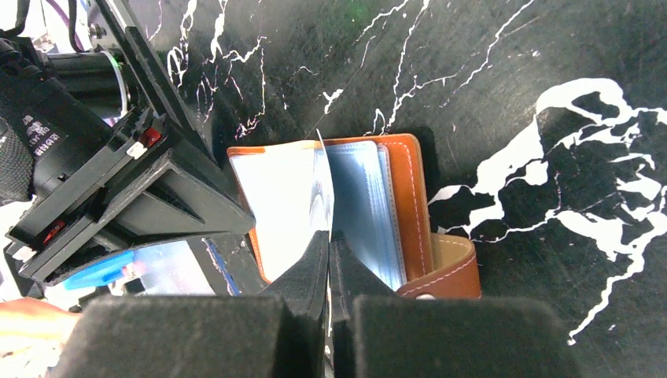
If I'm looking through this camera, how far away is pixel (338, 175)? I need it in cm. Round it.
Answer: The depth is 15 cm.
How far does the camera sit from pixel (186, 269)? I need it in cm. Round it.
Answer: The depth is 41 cm.
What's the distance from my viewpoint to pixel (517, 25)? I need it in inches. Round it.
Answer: Estimated at 4 in.
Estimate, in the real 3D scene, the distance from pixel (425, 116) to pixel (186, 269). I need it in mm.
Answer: I'd say 376 mm.
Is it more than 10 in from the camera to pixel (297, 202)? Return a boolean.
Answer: false
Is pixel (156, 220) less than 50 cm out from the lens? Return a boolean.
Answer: true
